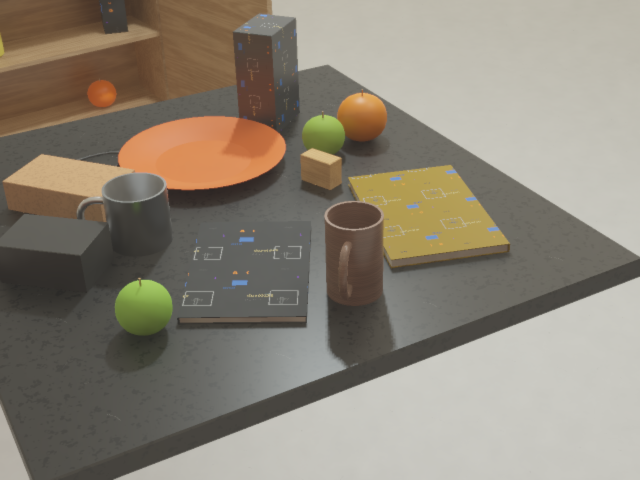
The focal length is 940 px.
Query: How much distance lies between the surface at <403, 79> and the mug at pixel <135, 218>, point to point?
(a) 3.4 ft (b) 10.5 ft (c) 6.0 ft
Result: b
Query: what is distance of the mug at pixel <135, 218> to the camera
(a) 7.9 ft (b) 3.9 ft (c) 1.9 ft
Result: b
Query: What depth would a depth sensor at the camera report for the box at pixel <59, 187>?
(a) 4.3 ft (b) 6.8 ft
Result: a
Query: What's the distance between the box at pixel <59, 187> and the book at pixel <248, 274>?
(a) 1.1 ft (b) 0.1 ft (c) 0.2 ft (d) 0.5 ft
Result: a
Query: Depth estimate for the book at pixel <248, 274>, please.
(a) 2.4 ft (b) 3.8 ft
Result: b
Query: What distance separates the surface at <298, 238> from the camera?
(a) 4.1 ft (b) 2.1 ft (c) 1.1 ft (d) 8.0 ft
Result: a
Query: Estimate the camera's range to the surface at <133, 475>.
(a) 2.3 ft (b) 7.2 ft (c) 1.3 ft (d) 4.1 ft
Result: b
